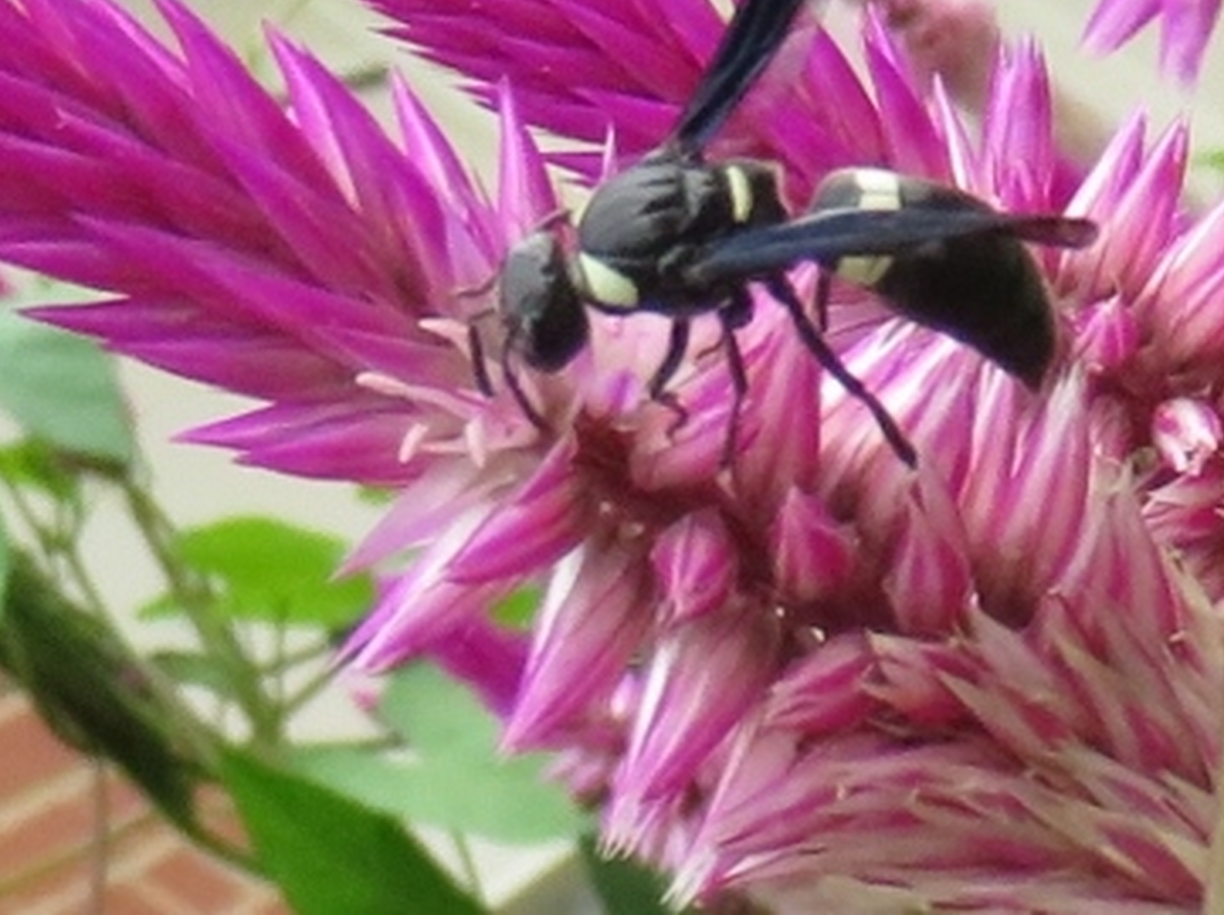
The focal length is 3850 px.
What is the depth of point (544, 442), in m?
0.127
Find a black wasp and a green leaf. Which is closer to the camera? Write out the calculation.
Black wasp: at (744, 211), depth ≈ 12.8 cm
Green leaf: at (449, 767), depth ≈ 23.1 cm
Comparison: 12.8 < 23.1
Answer: black wasp
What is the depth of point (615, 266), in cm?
12.9
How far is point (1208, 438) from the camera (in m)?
0.134
